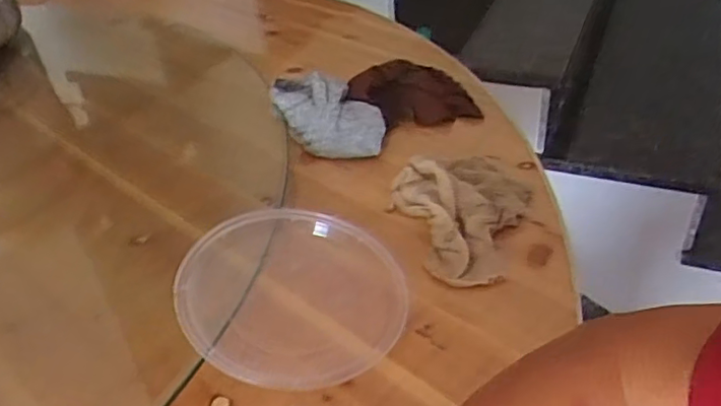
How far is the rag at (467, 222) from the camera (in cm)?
57.1
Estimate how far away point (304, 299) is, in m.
0.490
